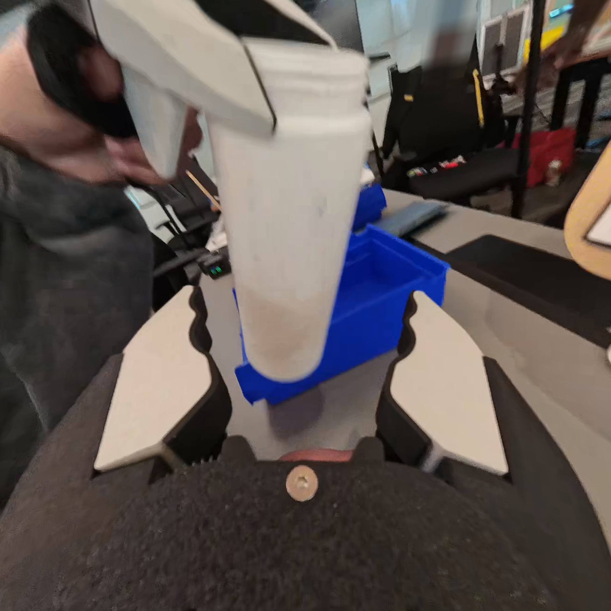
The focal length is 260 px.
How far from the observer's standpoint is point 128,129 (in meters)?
0.112

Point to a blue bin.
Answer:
(390,297)

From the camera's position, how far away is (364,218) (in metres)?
0.727

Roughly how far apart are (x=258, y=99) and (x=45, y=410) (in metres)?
0.315

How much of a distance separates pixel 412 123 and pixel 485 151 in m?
0.444

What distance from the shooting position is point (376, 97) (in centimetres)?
419.3

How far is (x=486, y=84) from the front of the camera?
178.4cm

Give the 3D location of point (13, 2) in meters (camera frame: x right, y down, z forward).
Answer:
(-3.135, -3.262, 2.756)

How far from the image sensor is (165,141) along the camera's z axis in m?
0.100

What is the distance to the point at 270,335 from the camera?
170 mm

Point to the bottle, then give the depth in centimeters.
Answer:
(287, 231), 11.4 centimeters

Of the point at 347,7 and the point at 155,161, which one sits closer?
the point at 155,161

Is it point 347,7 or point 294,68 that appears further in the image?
point 347,7

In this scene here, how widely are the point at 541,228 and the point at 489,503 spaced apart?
583 mm

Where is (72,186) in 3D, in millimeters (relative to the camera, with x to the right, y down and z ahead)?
(-157, -80, 172)

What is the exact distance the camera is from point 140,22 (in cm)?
7.0

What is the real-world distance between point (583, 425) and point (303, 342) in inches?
10.48

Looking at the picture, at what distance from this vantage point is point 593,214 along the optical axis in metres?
0.209

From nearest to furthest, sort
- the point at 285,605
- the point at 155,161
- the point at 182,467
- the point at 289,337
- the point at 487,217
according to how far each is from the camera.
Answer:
1. the point at 285,605
2. the point at 182,467
3. the point at 155,161
4. the point at 289,337
5. the point at 487,217
